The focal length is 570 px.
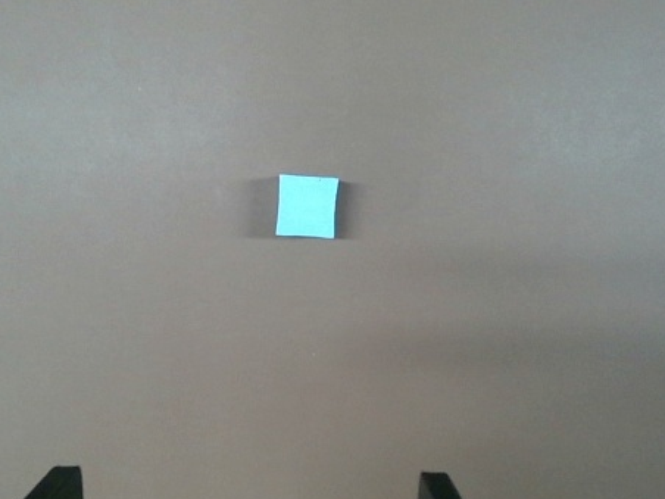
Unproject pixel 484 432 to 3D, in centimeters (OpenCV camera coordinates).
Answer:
(17.6, 21.3, 66.5)

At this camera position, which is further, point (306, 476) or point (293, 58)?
point (306, 476)

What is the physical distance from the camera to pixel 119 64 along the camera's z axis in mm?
606

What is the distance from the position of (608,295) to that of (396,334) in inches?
9.40

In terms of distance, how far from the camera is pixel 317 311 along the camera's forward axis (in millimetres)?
643

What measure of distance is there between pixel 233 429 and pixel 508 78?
0.49 meters

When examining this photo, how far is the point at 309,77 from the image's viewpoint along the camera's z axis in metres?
0.62

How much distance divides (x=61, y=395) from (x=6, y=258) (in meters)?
0.17

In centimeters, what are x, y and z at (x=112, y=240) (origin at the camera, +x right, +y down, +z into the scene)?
(-24.7, -1.0, 62.4)

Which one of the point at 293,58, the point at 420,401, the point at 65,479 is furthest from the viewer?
the point at 420,401

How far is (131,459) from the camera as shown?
65.0cm

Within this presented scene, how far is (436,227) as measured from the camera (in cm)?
64.0

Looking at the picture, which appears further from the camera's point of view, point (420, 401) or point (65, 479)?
point (420, 401)

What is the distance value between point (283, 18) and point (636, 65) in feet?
1.22

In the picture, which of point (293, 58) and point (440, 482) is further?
point (293, 58)

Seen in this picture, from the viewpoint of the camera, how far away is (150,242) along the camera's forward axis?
62.6cm

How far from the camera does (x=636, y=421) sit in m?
0.67

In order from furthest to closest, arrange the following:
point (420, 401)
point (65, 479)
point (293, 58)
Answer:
point (420, 401) → point (293, 58) → point (65, 479)

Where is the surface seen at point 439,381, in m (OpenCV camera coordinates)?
(0.121, 0.153, 0.657)

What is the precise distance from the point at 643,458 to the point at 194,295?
0.55m

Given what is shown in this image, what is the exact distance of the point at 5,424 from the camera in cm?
63.8

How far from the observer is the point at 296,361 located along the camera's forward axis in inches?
25.48

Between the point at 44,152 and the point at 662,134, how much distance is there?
0.67m
